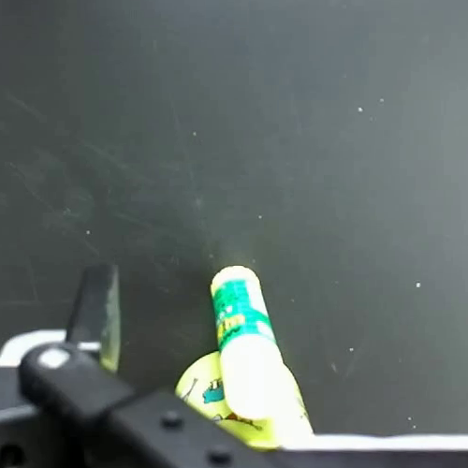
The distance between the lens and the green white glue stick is 32.8 cm.
